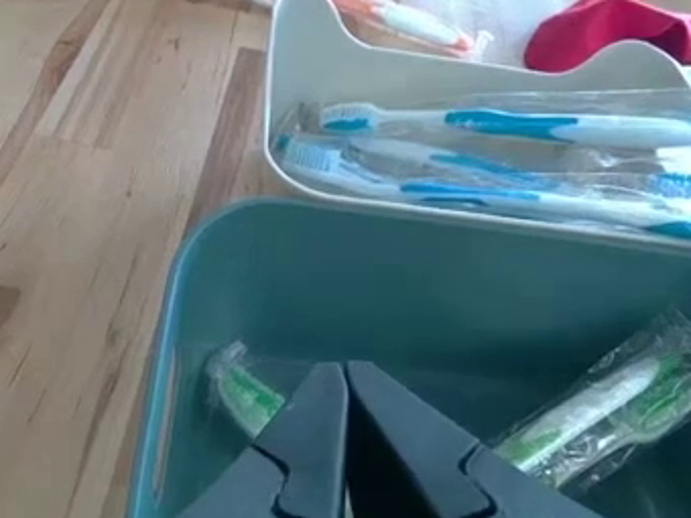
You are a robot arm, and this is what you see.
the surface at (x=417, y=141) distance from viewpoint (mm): 332
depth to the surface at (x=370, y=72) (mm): 329
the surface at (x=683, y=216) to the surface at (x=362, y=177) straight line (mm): 130
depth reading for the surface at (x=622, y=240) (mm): 235
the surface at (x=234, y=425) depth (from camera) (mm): 229
